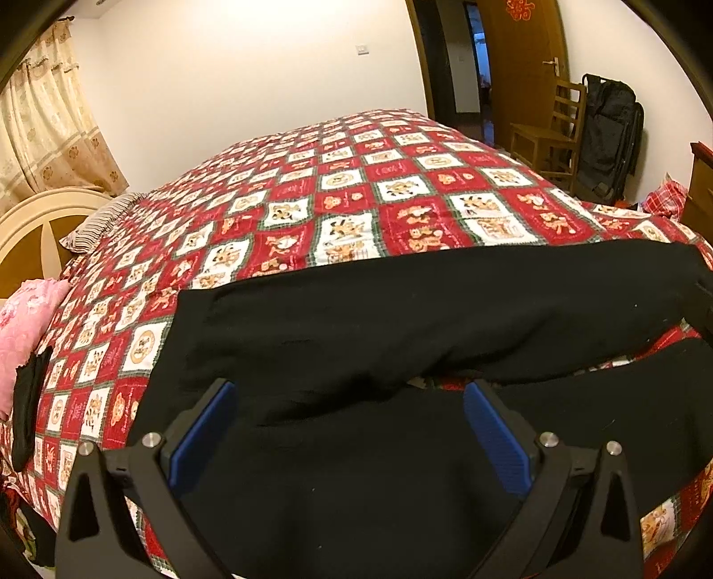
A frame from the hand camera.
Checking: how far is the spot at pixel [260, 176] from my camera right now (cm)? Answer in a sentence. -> From the look of it, the spot at pixel [260, 176] is 63.4 centimetres from the camera.
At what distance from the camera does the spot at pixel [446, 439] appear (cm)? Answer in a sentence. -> Measured from the camera, the spot at pixel [446, 439] is 15.6 centimetres away.
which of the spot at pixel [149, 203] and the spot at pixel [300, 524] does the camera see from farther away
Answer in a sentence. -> Measured from the camera, the farther of the spot at pixel [149, 203] and the spot at pixel [300, 524] is the spot at pixel [149, 203].
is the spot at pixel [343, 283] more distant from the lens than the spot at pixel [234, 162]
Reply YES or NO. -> NO.
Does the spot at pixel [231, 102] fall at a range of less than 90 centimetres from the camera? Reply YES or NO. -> NO.
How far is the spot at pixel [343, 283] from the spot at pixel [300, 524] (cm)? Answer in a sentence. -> The direct distance between the spot at pixel [343, 283] and the spot at pixel [300, 524] works out to 21.6 centimetres.
